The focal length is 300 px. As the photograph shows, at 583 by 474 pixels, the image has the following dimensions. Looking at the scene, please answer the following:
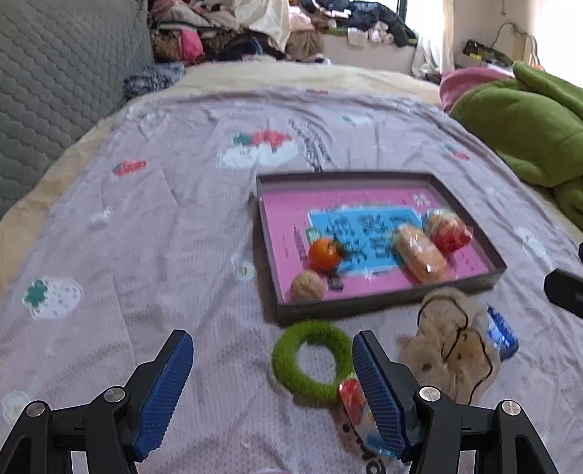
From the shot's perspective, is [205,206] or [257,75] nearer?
[205,206]

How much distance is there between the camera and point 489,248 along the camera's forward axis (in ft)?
1.13

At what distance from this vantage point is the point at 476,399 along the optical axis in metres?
0.19

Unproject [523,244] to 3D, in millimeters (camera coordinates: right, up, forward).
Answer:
(393, -4, 387)

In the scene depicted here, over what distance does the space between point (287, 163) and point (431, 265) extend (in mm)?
302

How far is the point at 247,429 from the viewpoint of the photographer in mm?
190

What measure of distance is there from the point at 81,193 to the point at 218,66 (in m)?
1.21

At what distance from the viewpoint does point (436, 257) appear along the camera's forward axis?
31.7 centimetres

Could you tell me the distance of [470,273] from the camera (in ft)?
1.10

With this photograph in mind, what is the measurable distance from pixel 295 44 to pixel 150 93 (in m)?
1.73

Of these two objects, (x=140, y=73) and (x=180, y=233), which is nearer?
(x=180, y=233)

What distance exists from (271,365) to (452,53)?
123.08 inches

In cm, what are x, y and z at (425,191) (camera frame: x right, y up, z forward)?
(22.9, 8.0, 46.6)

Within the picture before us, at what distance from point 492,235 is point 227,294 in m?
0.41

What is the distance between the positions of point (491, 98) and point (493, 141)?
0.426 ft

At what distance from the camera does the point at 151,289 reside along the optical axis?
0.28 m

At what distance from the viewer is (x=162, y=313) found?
26.3 centimetres

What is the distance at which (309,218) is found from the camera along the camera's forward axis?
1.301ft

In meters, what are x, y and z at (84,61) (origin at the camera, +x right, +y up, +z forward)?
(-0.667, 0.604, 0.672)

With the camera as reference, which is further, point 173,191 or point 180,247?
point 173,191

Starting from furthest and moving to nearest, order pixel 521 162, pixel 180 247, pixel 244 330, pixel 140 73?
pixel 140 73 > pixel 521 162 > pixel 180 247 > pixel 244 330

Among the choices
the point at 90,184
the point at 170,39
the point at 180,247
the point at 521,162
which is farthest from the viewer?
the point at 170,39

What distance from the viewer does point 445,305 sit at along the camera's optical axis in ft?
0.75
